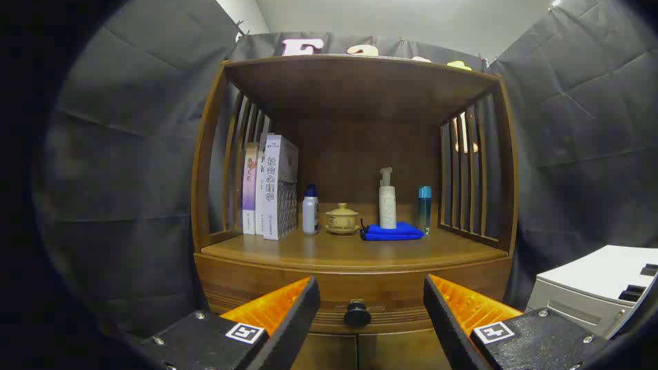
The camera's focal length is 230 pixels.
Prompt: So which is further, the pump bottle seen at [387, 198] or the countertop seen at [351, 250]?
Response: pump bottle

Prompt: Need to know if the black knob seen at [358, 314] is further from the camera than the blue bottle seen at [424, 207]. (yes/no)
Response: no

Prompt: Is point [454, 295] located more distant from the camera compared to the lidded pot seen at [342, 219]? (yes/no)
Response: no

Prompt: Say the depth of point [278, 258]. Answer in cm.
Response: 34.6

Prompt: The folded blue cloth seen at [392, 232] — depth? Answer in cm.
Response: 48.0

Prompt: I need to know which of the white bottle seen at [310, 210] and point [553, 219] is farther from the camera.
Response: point [553, 219]

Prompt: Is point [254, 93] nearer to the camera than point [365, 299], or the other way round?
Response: point [365, 299]

